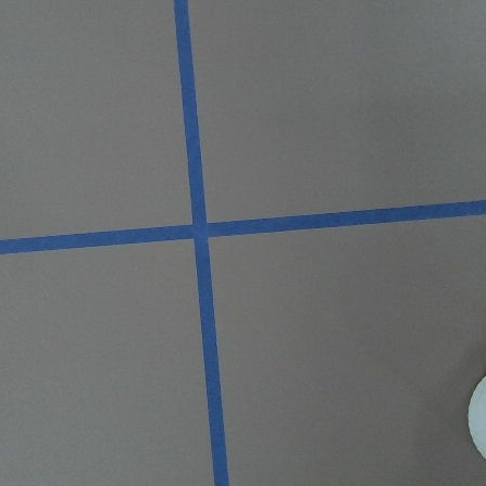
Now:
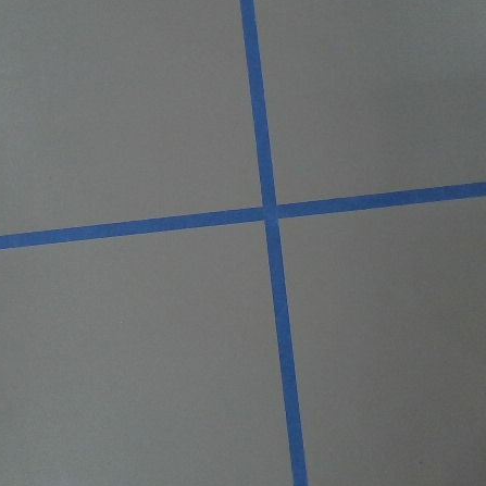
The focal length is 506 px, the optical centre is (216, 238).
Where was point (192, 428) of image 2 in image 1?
[113, 452]
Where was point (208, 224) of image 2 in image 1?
[135, 241]
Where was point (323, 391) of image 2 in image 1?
[248, 415]
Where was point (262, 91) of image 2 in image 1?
[195, 106]
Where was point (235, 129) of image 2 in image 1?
[166, 144]
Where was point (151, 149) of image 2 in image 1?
[79, 161]
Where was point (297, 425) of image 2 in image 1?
[221, 449]
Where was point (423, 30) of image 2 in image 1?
[359, 51]
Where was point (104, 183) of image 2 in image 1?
[29, 195]
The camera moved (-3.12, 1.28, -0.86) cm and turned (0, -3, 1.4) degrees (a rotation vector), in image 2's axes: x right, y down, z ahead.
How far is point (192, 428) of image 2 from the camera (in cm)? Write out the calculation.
Match in image 1: (113, 452)
Lens distortion: small
With the camera's turn undone = (113, 452) rotated by (0, 3, -1.4) degrees = (146, 452)
Shift in x = 146 - 192 = -46 px
Pixels from centre = 146 - 216 = -70 px
Depth = (focal length * move right - pixels from centre * move ahead) / shift = (506 * (-3.12) - (-70) * (-0.86)) / (-46) = (-1578.72 - 60.2) / (-46) = -1638.92 / (-46) = 35.6 cm
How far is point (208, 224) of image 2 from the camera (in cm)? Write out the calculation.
Match in image 1: (135, 241)
Lens distortion: small
With the camera's turn undone = (135, 241) rotated by (0, 3, -1.4) degrees = (162, 243)
Shift in x = 162 - 208 = -46 px
Pixels from centre = 162 - 216 = -54 px
Depth = (focal length * move right - pixels from centre * move ahead) / shift = (506 * (-3.12) - (-54) * (-0.86)) / (-46) = (-1578.72 - 46.44) / (-46) = -1625.16 / (-46) = 35.3 cm
